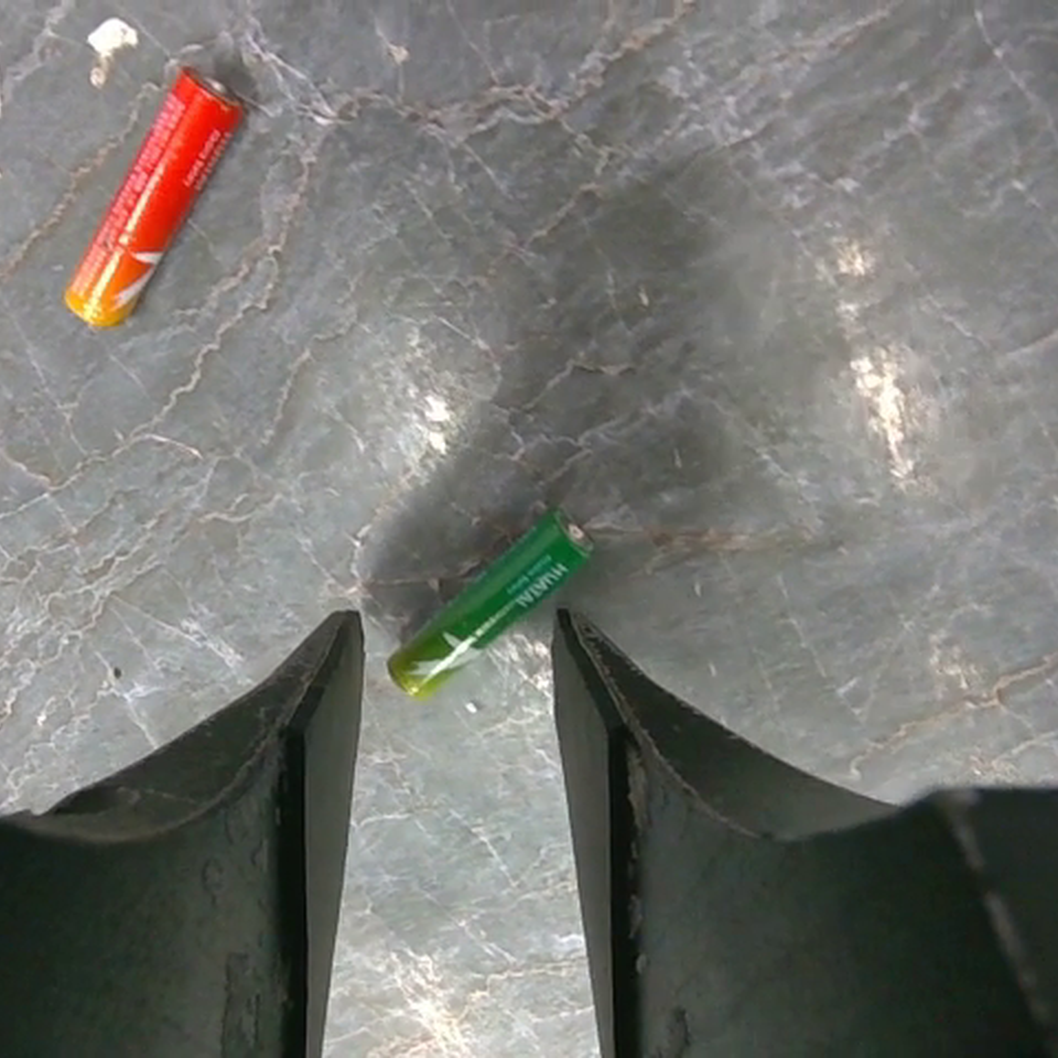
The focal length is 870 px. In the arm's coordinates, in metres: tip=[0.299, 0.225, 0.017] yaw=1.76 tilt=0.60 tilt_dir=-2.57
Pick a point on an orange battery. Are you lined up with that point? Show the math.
Orange battery: pixel (199, 115)
Going straight down, the gripper lands at: (454, 635)
Error right in the picture: about -0.037 m
Error up in the picture: about 0.082 m
Picture right, in the arm's axes = (cos(yaw), sin(yaw)) = (cos(1.76), sin(1.76)) = (-0.188, 0.982)
Picture up, in the arm's axes = (-sin(yaw), cos(yaw)) = (-0.982, -0.188)
Move = error right * picture right + error up * picture up = -0.037 * (-0.188, 0.982) + 0.082 * (-0.982, -0.188) = (-0.074, -0.052) m
New position = tip + move = (0.299, 0.225) + (-0.074, -0.052) = (0.225, 0.173) m
Distance to move = sqrt((-0.074)^2 + (-0.052)^2) = 0.090 m
Lined up (within 0.02 m)? 0.090 >= 0.02, so no
